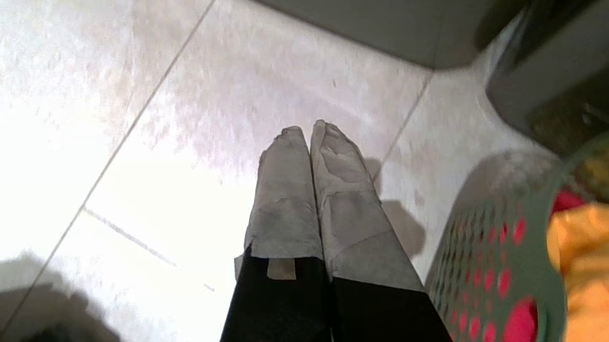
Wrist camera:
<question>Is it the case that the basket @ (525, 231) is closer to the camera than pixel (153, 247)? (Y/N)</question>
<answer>Y.</answer>
